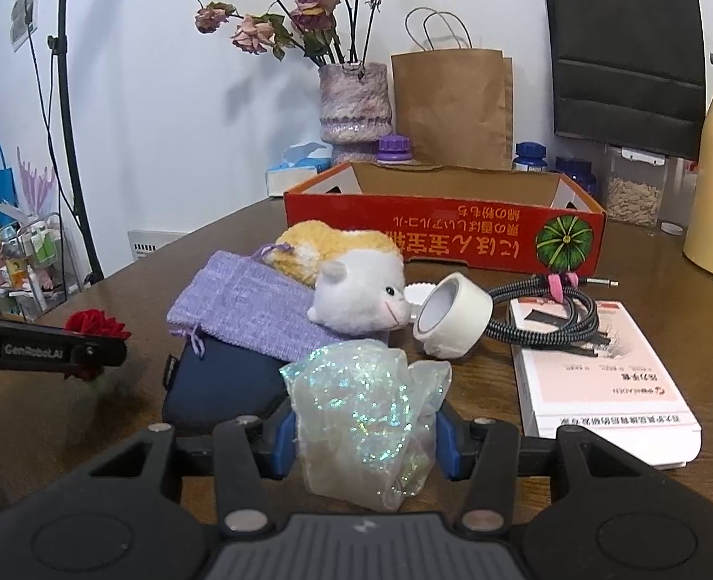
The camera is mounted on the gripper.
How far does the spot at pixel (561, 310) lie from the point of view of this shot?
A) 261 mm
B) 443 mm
A

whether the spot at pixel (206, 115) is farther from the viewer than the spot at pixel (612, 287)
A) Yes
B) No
A

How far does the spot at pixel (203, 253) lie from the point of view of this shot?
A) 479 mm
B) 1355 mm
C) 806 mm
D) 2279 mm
A

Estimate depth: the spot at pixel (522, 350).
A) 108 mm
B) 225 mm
B

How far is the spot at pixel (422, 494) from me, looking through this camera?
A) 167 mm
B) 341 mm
A

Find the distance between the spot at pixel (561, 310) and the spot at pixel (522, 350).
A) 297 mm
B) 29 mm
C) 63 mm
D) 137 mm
C

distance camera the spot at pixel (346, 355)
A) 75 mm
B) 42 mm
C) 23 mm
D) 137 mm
D

